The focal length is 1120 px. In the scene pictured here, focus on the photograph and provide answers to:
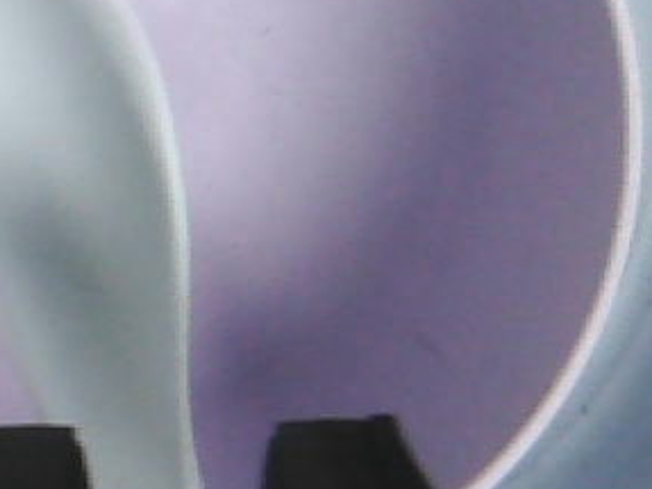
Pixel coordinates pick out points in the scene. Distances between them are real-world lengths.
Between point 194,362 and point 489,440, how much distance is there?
0.180ft

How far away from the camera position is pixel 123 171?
152 mm

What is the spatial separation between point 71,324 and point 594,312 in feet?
0.241

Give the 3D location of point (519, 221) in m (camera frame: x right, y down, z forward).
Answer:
(0.030, -0.004, 0.180)

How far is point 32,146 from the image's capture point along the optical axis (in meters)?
0.157

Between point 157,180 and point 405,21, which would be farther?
point 405,21

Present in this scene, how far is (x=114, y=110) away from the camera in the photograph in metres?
0.155

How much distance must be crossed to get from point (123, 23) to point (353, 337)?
0.068m

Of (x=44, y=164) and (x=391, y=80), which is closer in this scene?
(x=44, y=164)

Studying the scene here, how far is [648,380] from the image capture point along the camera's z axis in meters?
0.220

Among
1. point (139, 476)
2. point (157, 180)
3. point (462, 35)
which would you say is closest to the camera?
point (139, 476)

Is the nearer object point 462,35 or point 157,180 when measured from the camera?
point 157,180

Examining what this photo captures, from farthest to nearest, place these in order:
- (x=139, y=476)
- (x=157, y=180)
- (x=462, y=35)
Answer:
(x=462, y=35)
(x=157, y=180)
(x=139, y=476)

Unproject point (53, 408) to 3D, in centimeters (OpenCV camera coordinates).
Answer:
(-3.7, 2.3, 15.1)

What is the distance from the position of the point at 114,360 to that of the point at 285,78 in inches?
3.11

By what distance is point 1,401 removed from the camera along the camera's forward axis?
177 millimetres

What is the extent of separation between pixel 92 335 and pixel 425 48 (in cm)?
8.1

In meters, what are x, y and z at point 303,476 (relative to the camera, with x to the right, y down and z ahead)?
(-0.002, 0.022, 0.109)

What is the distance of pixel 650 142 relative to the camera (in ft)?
0.760

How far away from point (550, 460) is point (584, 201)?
63 mm

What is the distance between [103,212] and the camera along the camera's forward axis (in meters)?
0.151

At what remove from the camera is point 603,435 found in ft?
0.712

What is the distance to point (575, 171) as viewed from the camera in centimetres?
17.5
